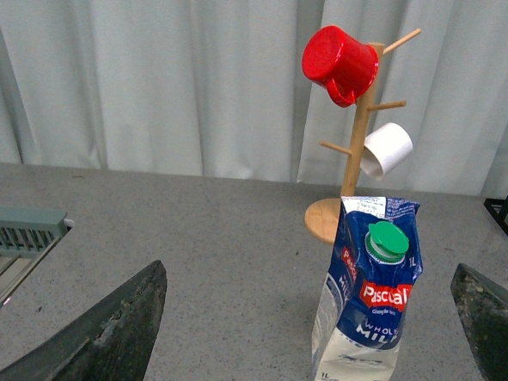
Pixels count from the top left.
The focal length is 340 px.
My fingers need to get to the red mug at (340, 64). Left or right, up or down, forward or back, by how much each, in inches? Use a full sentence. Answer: Relative to the jaws and in their own frame, the red mug at (340, 64) is 2.6 in right, 0.7 in up and 13.6 in forward.
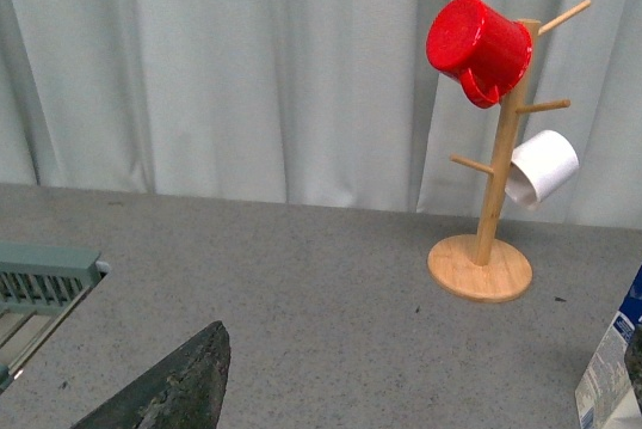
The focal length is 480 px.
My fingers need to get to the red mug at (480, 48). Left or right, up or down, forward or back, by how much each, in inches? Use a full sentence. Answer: Relative to the jaws and in their own frame, the red mug at (480, 48) is 2.9 in right, 0.7 in up and 13.7 in forward.
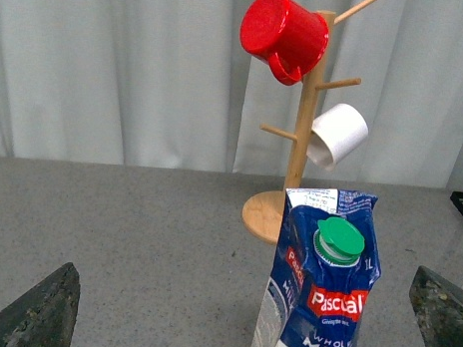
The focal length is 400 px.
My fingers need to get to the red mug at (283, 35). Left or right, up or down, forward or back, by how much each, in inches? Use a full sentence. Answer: Relative to the jaws and in their own frame, the red mug at (283, 35) is 2.7 in right, 0.7 in up and 13.6 in forward.
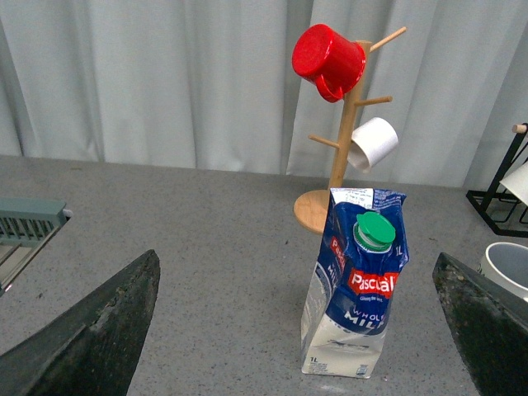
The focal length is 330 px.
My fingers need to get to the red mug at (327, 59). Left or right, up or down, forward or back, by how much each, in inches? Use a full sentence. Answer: Relative to the jaws and in their own frame, the red mug at (327, 59) is 2.6 in right, 0.8 in up and 13.6 in forward.
